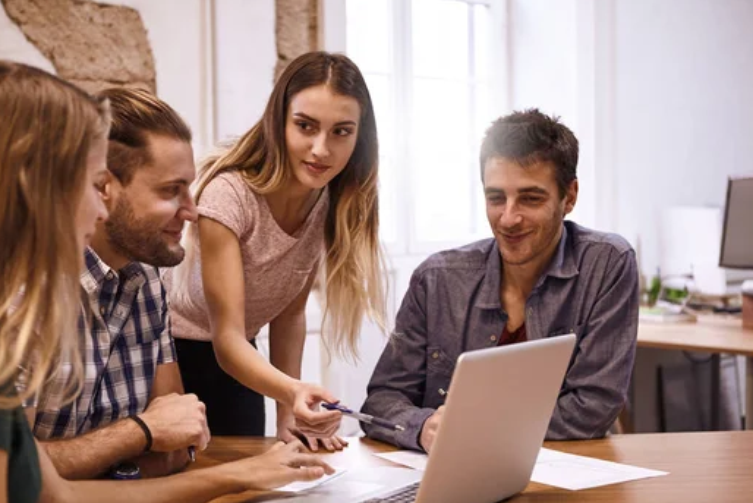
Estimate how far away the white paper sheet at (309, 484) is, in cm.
166.0
